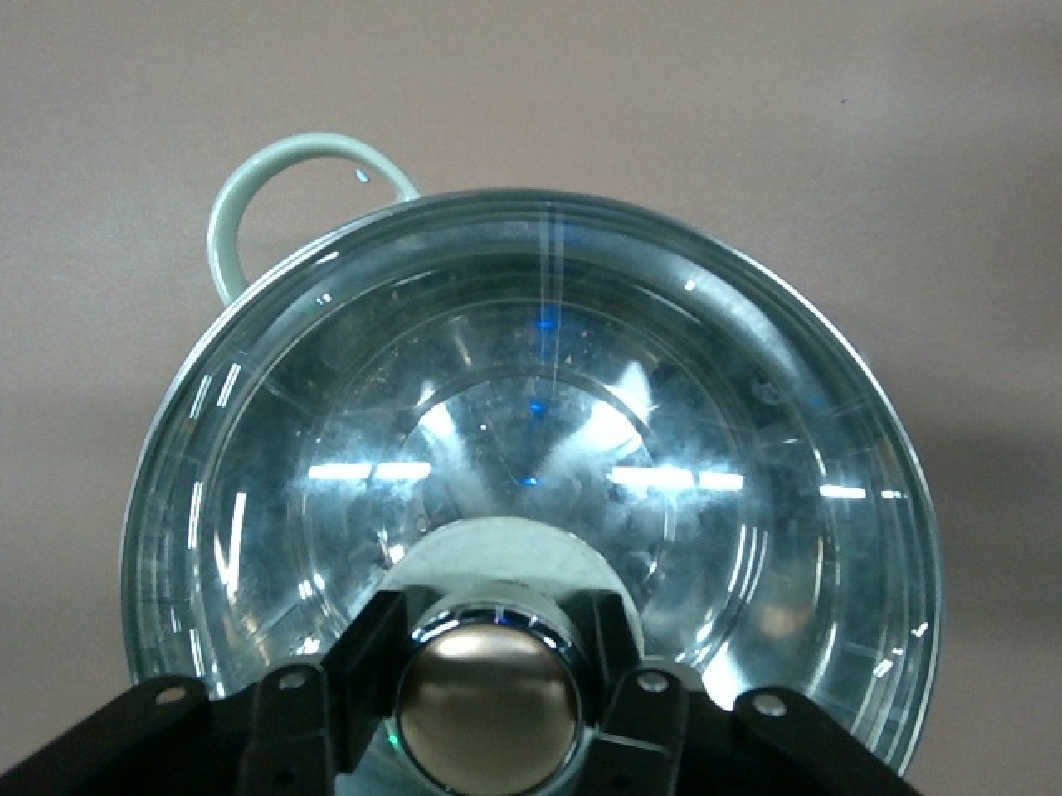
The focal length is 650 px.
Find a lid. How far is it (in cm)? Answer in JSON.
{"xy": [561, 360], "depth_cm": 20.0}
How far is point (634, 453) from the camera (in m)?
0.203
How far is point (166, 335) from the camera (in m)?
0.327
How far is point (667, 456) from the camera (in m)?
0.201
